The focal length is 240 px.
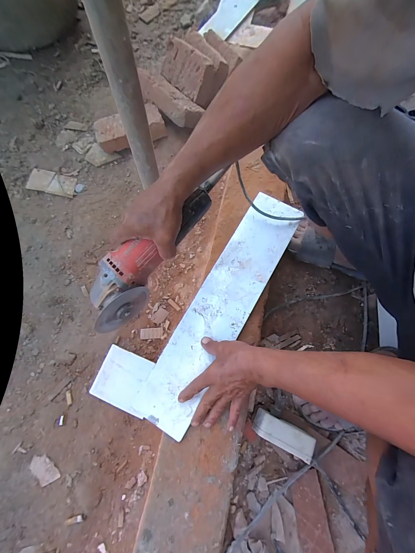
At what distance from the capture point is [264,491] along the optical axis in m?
0.464

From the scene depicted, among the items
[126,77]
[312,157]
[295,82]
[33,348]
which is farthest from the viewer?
[33,348]

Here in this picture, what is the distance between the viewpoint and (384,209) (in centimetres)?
28.1

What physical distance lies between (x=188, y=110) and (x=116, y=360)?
65.3cm

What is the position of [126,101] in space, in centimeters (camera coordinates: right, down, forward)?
(-11.9, -25.5, 34.4)

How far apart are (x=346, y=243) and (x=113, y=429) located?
0.559 m

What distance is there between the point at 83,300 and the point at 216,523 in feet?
1.656

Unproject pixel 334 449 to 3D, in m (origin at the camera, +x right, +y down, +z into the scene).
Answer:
(0.253, 0.344, 0.470)

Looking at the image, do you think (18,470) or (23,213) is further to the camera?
(23,213)

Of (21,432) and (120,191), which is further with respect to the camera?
(120,191)

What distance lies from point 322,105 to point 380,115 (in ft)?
0.209

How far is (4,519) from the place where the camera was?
0.452 metres

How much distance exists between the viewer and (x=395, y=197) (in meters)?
0.276

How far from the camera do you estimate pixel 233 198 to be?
53.3 centimetres

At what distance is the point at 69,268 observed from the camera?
599 millimetres

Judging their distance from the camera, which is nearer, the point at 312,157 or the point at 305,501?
the point at 312,157

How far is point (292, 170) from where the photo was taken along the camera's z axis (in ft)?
0.939

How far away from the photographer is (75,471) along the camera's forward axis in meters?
0.464

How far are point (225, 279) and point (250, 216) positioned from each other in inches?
5.93

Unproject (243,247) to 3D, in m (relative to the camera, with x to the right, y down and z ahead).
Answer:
(0.073, -0.059, 0.486)

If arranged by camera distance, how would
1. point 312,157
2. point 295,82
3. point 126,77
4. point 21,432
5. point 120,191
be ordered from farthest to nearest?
point 120,191, point 21,432, point 126,77, point 312,157, point 295,82

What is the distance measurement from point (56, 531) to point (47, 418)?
7.66 inches

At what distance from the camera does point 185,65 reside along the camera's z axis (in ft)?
2.219
